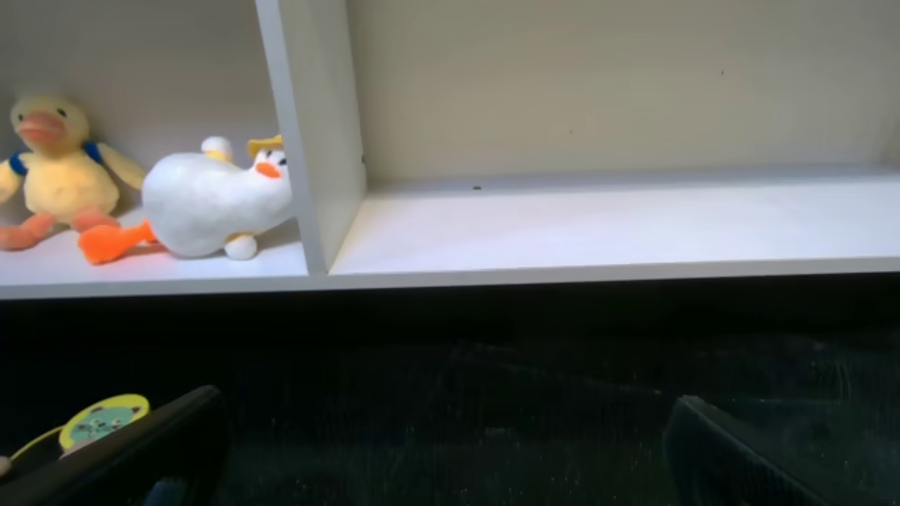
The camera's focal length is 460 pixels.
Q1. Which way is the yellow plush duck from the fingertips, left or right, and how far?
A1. left by 0.321 m

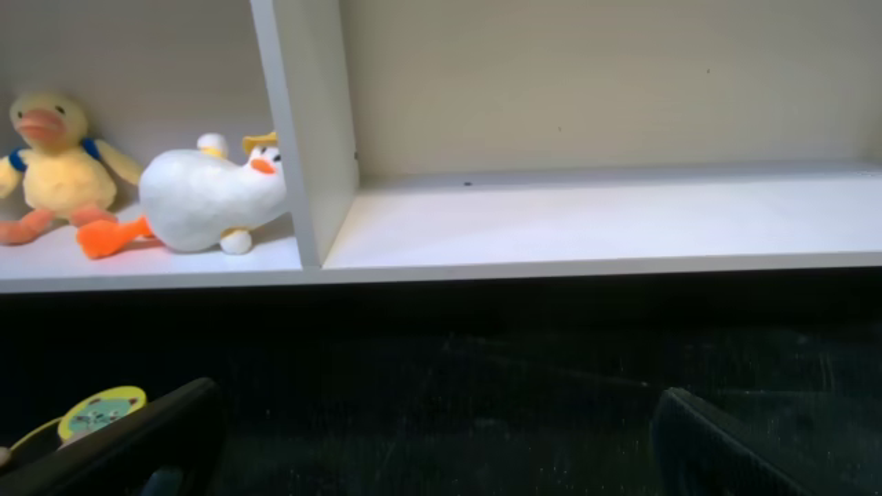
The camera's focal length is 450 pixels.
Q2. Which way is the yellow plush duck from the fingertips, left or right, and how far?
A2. left by 0.321 m

